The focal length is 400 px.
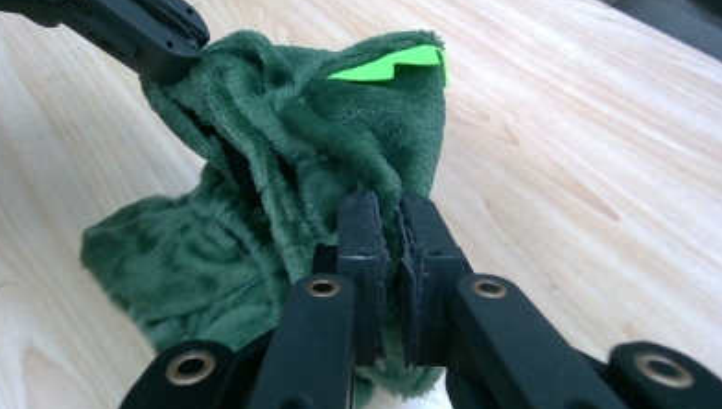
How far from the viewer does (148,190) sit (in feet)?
0.761

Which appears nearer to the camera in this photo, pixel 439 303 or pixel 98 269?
pixel 439 303

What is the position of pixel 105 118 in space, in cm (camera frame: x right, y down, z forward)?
(-17.1, -5.7, 26.1)

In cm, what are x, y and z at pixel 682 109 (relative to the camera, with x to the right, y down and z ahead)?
(22.3, -6.6, 28.1)

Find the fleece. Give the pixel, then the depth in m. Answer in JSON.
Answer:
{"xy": [299, 163], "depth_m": 0.121}

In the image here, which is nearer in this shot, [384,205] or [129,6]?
[384,205]

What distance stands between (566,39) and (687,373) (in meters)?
0.329

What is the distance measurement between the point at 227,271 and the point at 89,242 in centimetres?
7.3

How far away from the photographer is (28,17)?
126 millimetres

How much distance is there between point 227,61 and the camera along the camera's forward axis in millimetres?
141

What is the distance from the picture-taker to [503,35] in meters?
0.320

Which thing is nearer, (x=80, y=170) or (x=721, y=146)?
(x=80, y=170)

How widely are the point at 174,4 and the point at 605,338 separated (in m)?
0.243

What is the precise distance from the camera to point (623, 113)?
27.8 cm

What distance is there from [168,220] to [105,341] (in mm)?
64

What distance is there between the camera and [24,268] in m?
0.204

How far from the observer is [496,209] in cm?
23.4

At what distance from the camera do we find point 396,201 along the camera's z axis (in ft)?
0.336
